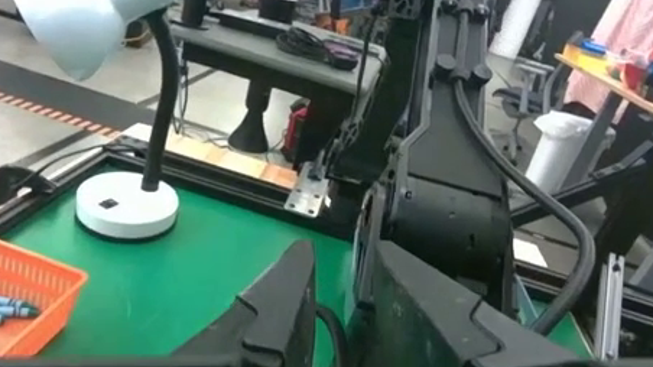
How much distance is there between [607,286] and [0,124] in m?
2.72

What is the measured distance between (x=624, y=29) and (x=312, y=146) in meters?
3.75

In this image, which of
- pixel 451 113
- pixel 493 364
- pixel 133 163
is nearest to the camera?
pixel 493 364

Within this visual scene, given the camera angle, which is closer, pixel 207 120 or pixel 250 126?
pixel 250 126

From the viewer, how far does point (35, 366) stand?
3.4cm

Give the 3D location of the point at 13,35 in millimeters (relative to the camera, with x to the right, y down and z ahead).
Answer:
(-2478, -1173, 3542)

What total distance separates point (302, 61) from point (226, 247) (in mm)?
552

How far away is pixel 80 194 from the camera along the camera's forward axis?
557 mm

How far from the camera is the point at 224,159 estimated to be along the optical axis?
31.65 inches

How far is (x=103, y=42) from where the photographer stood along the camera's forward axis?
0.47 m

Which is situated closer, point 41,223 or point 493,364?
point 493,364

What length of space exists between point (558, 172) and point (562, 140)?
0.24 meters

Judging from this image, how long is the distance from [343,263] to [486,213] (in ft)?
1.29

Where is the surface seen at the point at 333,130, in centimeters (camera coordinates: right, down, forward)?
(1.2, -11.2, 100.1)

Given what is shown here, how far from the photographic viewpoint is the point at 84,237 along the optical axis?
1.752 feet

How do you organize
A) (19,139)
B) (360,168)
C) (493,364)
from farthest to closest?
1. (19,139)
2. (360,168)
3. (493,364)

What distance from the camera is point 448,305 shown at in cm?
7.4

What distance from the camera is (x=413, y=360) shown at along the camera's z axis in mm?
76

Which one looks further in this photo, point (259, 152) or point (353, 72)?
point (259, 152)

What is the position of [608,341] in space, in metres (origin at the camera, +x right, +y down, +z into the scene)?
(0.357, 0.201, 0.608)

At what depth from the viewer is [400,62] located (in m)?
0.45

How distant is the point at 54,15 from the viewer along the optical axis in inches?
17.07

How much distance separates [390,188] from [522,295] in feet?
1.23
